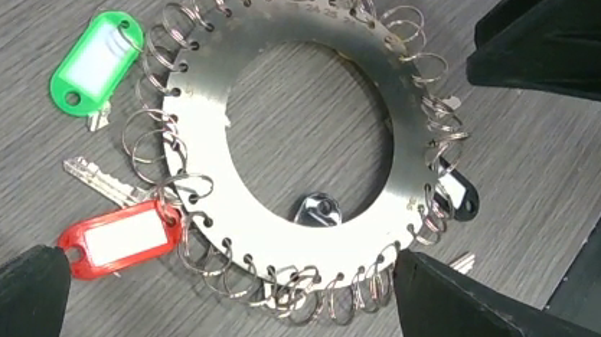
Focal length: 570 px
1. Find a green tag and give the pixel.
[98, 59]
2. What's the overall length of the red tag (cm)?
4.2 centimetres
